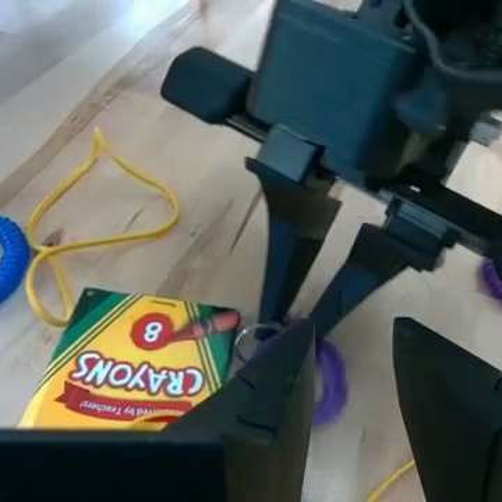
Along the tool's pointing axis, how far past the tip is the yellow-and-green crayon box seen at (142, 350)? 6.4 cm.
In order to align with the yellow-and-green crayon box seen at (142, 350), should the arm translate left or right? Left.
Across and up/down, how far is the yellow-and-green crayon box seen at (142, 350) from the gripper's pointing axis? Left 8.2 cm, then down 4.5 cm.
